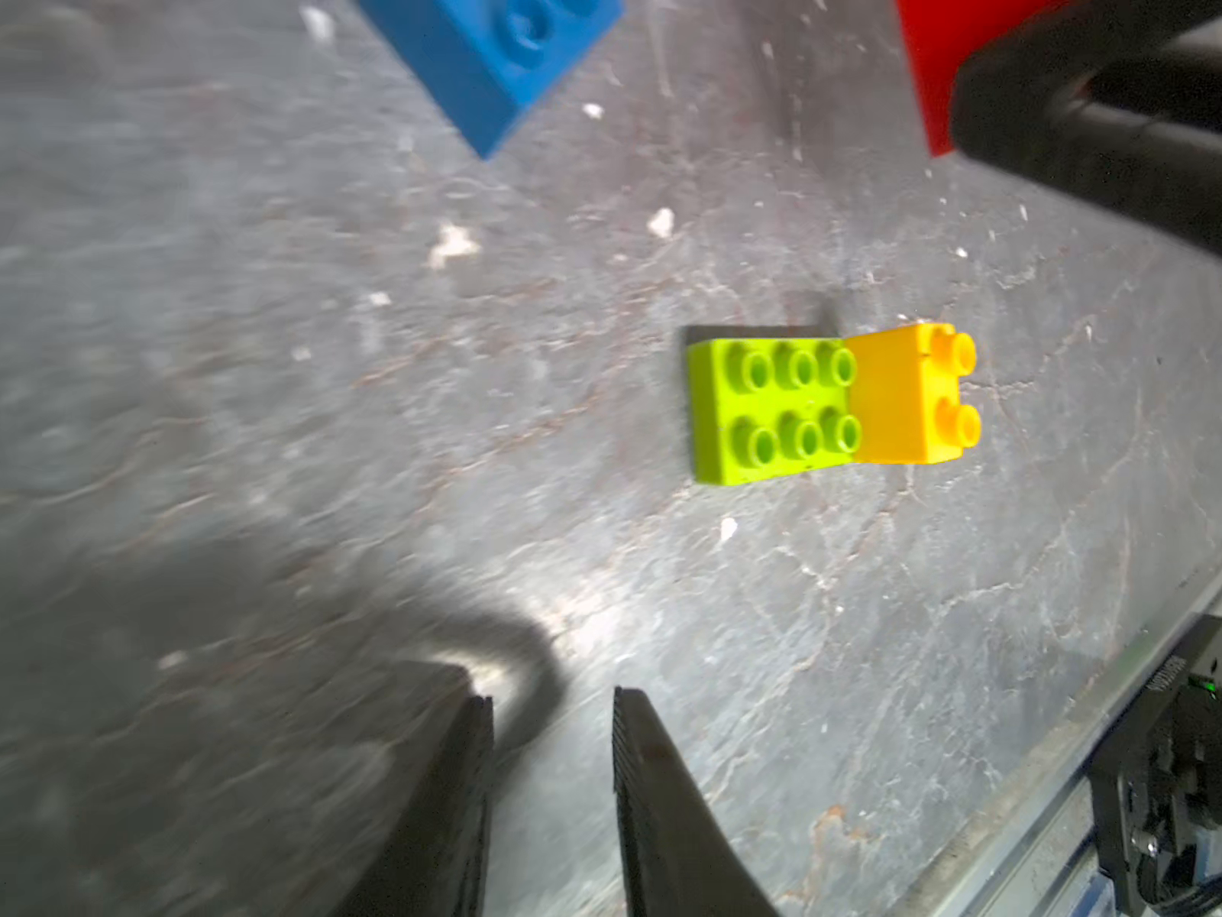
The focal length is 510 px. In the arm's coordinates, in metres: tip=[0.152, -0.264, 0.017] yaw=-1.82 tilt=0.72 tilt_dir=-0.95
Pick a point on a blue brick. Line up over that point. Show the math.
Blue brick: pixel (486, 52)
Where the gripper would land: (533, 712)
Error right in the picture ~ -0.019 m
Error up in the picture ~ 0.106 m
Picture right, in the arm's axes = (cos(yaw), sin(yaw)) = (cos(-1.82), sin(-1.82)) = (-0.247, -0.969)
Picture up, in the arm's axes = (-sin(yaw), cos(yaw)) = (0.969, -0.247)
Move = error right * picture right + error up * picture up = -0.019 * (-0.247, -0.969) + 0.106 * (0.969, -0.247) = (0.107, -0.008) m
New position = tip + move = (0.152, -0.264) + (0.107, -0.008) = (0.259, -0.272) m
Length of the move = sqrt(0.107**2 + (-0.008)**2) = 0.107 m
Lined up already (within 0.02 m)? 0.107 >= 0.02, so no
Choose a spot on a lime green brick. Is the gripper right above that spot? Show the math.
Lime green brick: pixel (777, 425)
Where the gripper would land: (533, 712)
Error right in the picture ~ 0.058 m
Error up in the picture ~ 0.054 m
Picture right, in the arm's axes = (cos(yaw), sin(yaw)) = (cos(-1.82), sin(-1.82)) = (-0.247, -0.969)
Picture up, in the arm's axes = (-sin(yaw), cos(yaw)) = (0.969, -0.247)
Move = error right * picture right + error up * picture up = 0.058 * (-0.247, -0.969) + 0.054 * (0.969, -0.247) = (0.038, -0.070) m
New position = tip + move = (0.152, -0.264) + (0.038, -0.070) = (0.190, -0.334) m
Length of the move = sqrt(0.038**2 + (-0.070)**2) = 0.080 m
Lined up (within 0.02 m)? 0.080 >= 0.02, so no
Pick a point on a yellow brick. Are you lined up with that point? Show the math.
Yellow brick: pixel (914, 361)
Where the gripper would land: (533, 712)
Error right in the picture ~ 0.088 m
Error up in the picture ~ 0.069 m
Picture right, in the arm's axes = (cos(yaw), sin(yaw)) = (cos(-1.82), sin(-1.82)) = (-0.247, -0.969)
Picture up, in the arm's axes = (-sin(yaw), cos(yaw)) = (0.969, -0.247)
Move = error right * picture right + error up * picture up = 0.088 * (-0.247, -0.969) + 0.069 * (0.969, -0.247) = (0.045, -0.102) m
New position = tip + move = (0.152, -0.264) + (0.045, -0.102) = (0.197, -0.366) m
Length of the move = sqrt(0.045**2 + (-0.102)**2) = 0.111 m
Lined up (within 0.02 m)? 0.111 >= 0.02, so no
